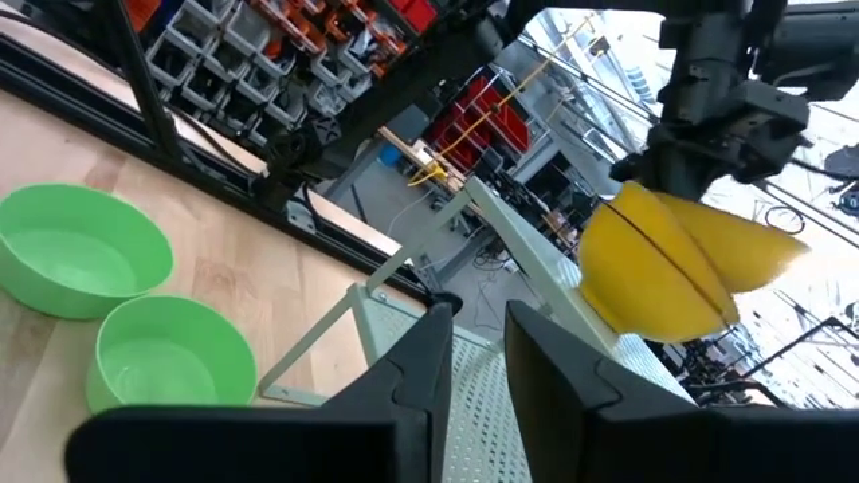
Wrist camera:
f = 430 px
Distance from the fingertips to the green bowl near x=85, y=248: forty-one centimetres.
